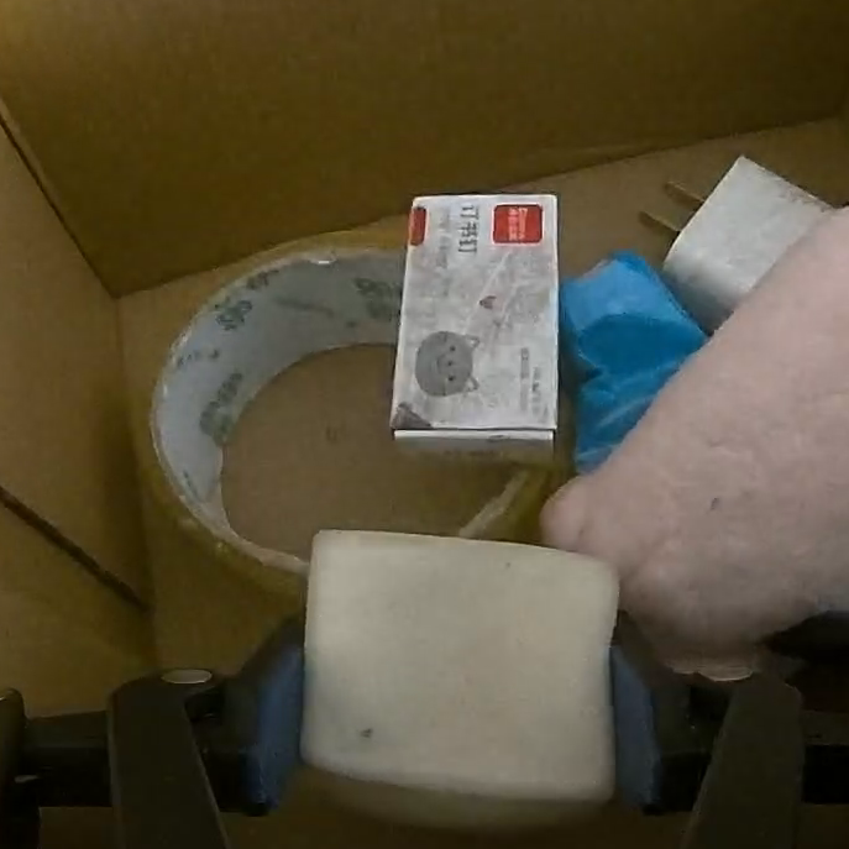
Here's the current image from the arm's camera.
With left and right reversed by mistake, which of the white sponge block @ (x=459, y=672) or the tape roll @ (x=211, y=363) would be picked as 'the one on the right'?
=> the tape roll
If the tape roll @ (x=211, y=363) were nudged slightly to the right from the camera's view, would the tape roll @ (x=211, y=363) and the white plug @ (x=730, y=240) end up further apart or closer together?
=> closer together
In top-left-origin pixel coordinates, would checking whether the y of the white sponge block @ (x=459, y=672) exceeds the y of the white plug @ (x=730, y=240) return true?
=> yes
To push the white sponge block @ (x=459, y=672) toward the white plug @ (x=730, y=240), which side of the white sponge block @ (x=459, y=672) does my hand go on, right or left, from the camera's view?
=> left
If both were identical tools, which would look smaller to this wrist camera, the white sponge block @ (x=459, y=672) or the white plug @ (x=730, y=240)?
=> the white plug
